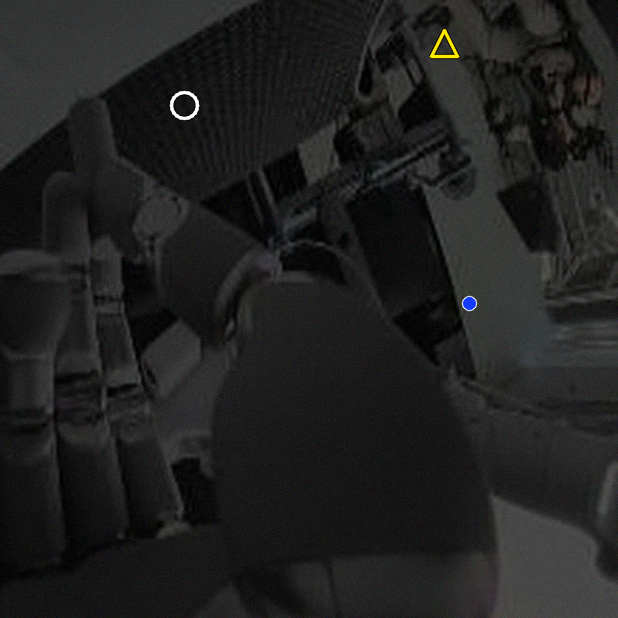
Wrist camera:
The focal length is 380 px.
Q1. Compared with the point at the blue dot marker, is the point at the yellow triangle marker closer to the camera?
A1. yes

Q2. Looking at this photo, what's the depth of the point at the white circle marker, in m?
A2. 0.31

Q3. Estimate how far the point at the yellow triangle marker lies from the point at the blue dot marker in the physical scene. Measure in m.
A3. 1.69

